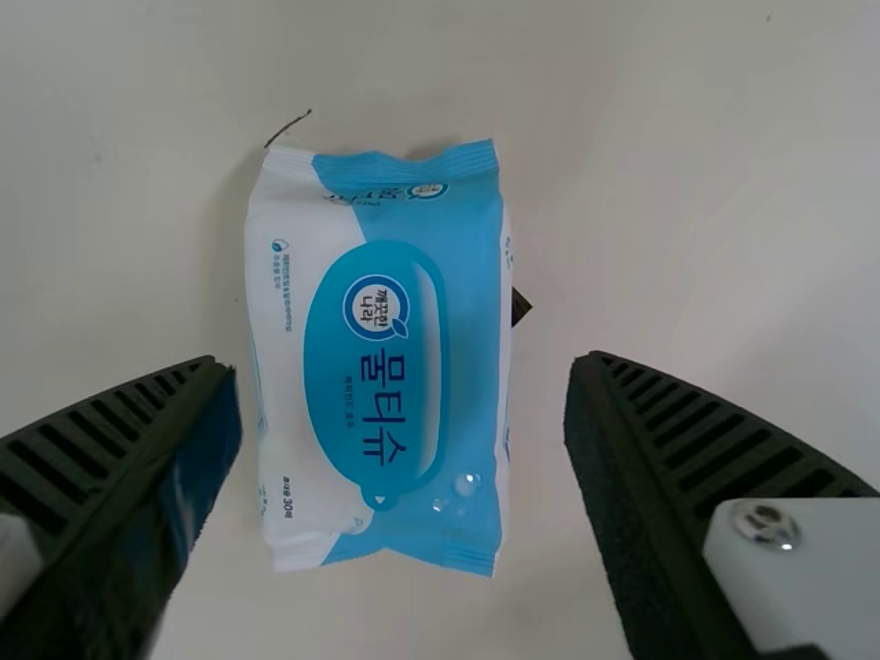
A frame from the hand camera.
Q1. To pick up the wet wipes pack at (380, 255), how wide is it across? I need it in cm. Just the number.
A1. 7.7

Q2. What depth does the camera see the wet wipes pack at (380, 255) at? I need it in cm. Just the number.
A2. 15.5

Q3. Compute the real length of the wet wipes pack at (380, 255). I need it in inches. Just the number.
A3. 5.1

